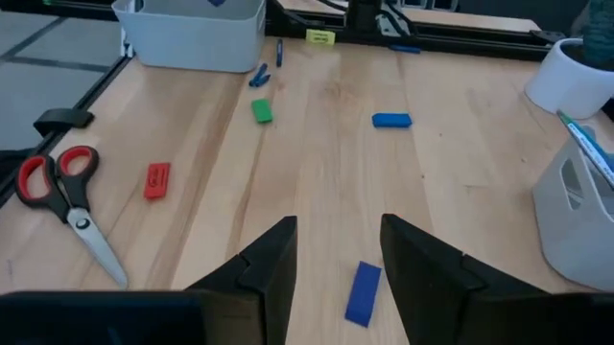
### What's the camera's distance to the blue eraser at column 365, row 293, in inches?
10.1 inches

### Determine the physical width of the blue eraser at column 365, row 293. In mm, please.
20 millimeters

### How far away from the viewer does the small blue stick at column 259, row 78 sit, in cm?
45.2 centimeters

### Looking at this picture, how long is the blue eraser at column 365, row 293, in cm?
5.0 centimeters

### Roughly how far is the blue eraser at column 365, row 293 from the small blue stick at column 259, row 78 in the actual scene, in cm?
33.1 centimeters

